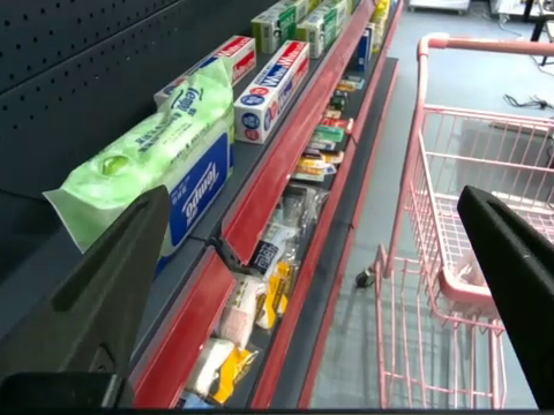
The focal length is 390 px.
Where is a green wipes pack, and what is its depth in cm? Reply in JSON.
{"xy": [171, 153], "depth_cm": 26.4}
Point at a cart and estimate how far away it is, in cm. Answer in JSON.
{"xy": [441, 347], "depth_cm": 122.4}
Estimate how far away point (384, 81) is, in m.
2.142
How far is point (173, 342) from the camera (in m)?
0.273
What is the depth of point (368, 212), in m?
1.613
